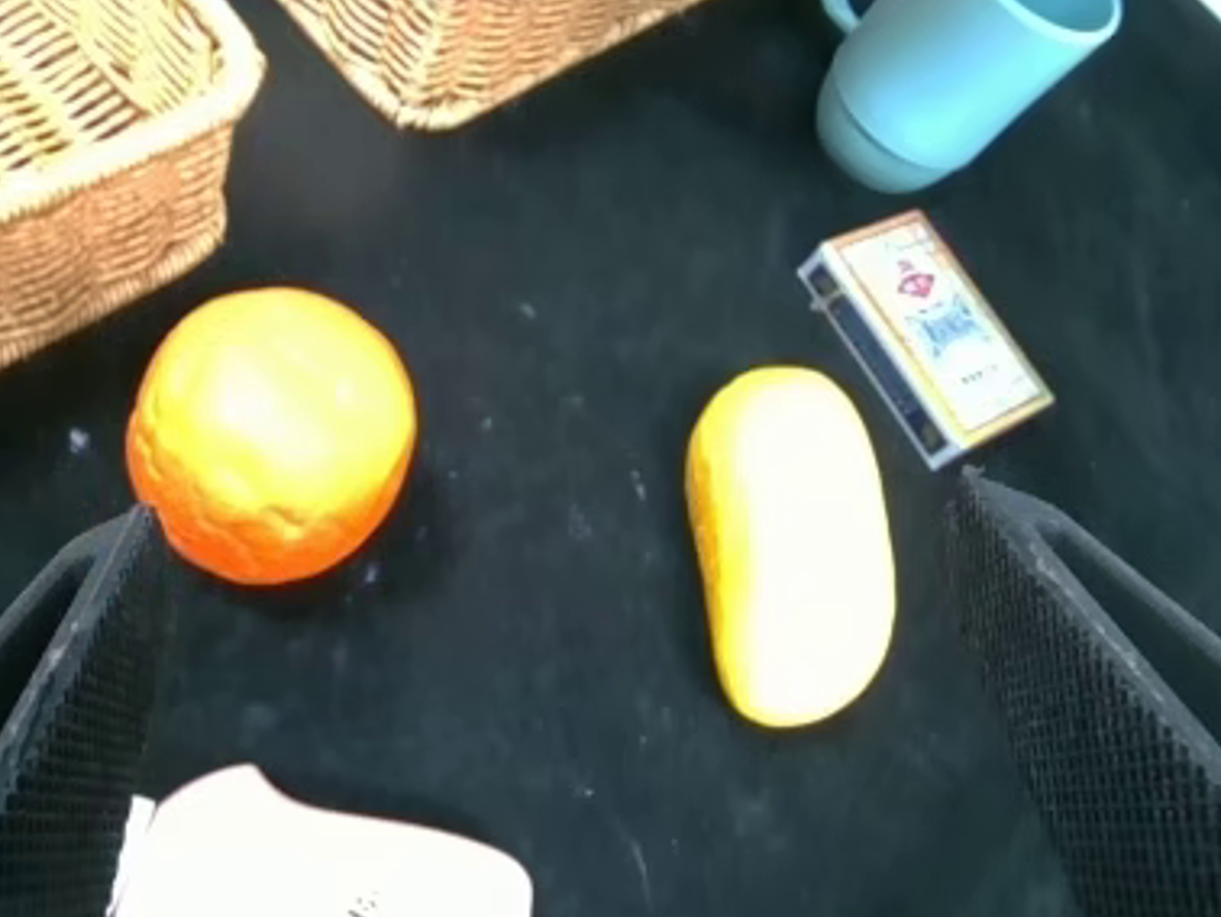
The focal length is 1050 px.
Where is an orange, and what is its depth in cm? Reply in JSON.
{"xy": [272, 431], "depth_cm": 24.3}
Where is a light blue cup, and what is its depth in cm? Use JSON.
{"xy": [954, 53], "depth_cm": 39.2}
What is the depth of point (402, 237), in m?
0.361
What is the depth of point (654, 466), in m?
0.359
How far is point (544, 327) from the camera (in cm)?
36.7
